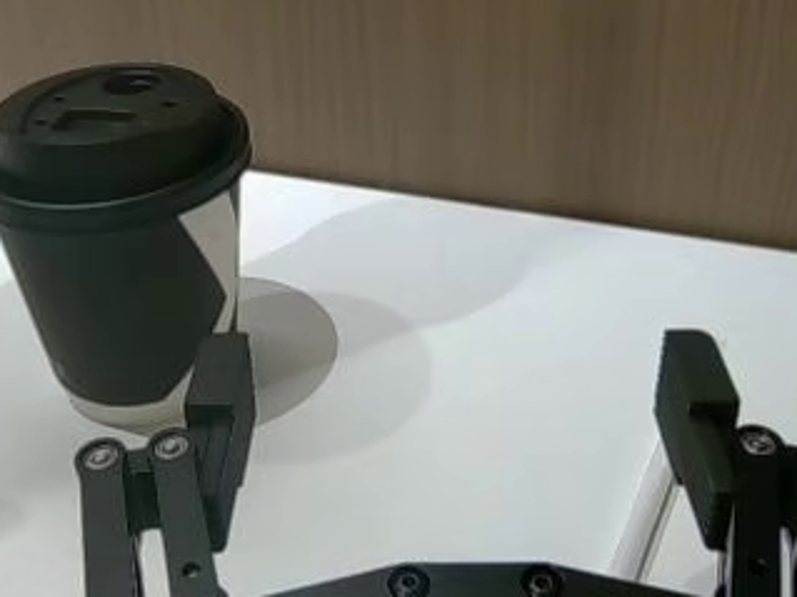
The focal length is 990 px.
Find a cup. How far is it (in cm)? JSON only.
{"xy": [118, 236], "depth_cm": 28.6}
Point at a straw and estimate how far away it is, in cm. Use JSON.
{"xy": [645, 513], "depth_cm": 29.8}
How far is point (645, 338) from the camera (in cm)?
37.5
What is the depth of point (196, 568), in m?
0.132
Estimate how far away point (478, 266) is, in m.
0.421
